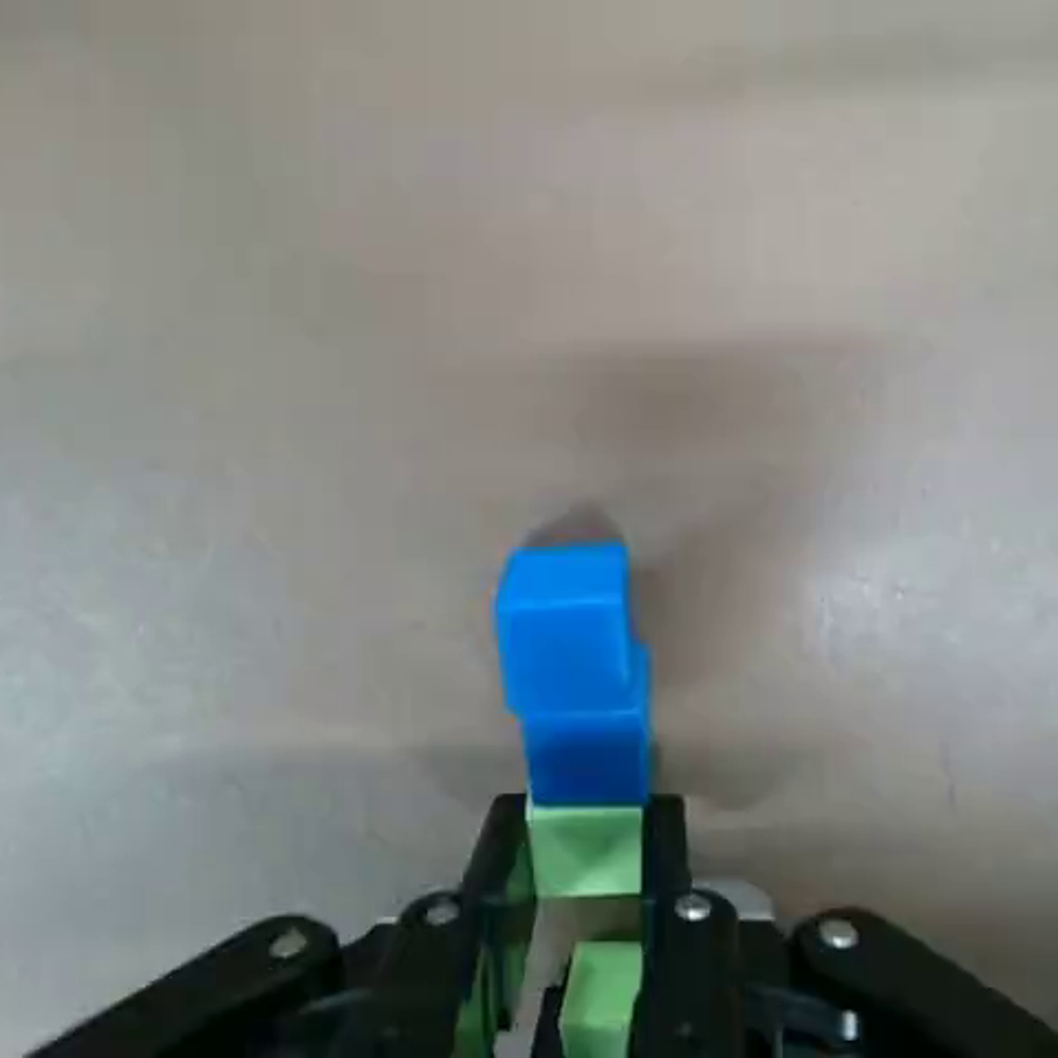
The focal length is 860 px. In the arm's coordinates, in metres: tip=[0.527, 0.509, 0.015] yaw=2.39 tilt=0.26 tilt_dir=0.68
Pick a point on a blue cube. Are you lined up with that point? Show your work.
Blue cube: at (574, 657)
Spot straight below the gripper: (595, 831)
Offset right in the picture ≈ 0.001 m
Offset up in the picture ≈ 0.049 m
Picture right, in the arm's axes = (cos(yaw), sin(yaw)) = (cos(2.39), sin(2.39)) = (-0.731, 0.683)
Picture up, in the arm's axes = (-sin(yaw), cos(yaw)) = (-0.683, -0.731)
Move = offset right × picture right + offset up × picture up = 0.001 × (-0.731, 0.683) + 0.049 × (-0.683, -0.731) = (-0.034, -0.035) m
Goal = tip + move = (0.527, 0.509) + (-0.034, -0.035) = (0.493, 0.474) m
Length of the move = √((-0.034)² + (-0.035)²) = 0.049 m
Lined up (within 0.02 m)? 0.049 ≥ 0.02, so no
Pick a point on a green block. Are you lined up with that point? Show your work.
Green block: at (585, 851)
Spot straight below the gripper: (595, 831)
Offset right in the picture ≈ 0.001 m
Offset up in the picture ≈ 0.011 m, ignoring height (the point only appears below the landing spot because of the viewpoint)
Picture right, in the arm's axes = (cos(yaw), sin(yaw)) = (cos(2.39), sin(2.39)) = (-0.731, 0.683)
Picture up, in the arm's axes = (-sin(yaw), cos(yaw)) = (-0.683, -0.731)
Move = offset right × picture right + offset up × picture up = 0.001 × (-0.731, 0.683) + 0.011 × (-0.683, -0.731) = (-0.008, -0.007) m
Goal = tip + move = (0.527, 0.509) + (-0.008, -0.007) = (0.519, 0.502) m
Length of the move = √((-0.008)² + (-0.007)²) = 0.011 m
Lined up (within 0.02 m)? 0.011 < 0.02, so yes
